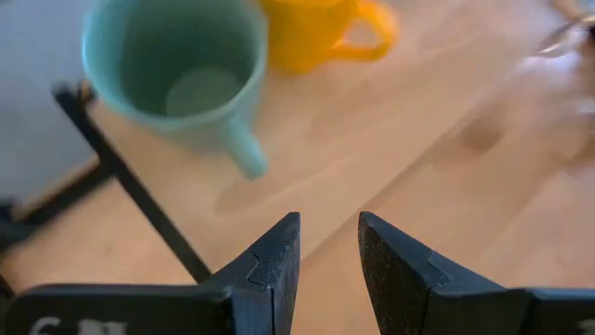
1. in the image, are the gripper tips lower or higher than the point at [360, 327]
higher
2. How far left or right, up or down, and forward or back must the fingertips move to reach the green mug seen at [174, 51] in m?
0.097 to the left / 0.062 up / 0.124 forward
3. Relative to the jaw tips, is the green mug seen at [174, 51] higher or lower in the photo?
higher
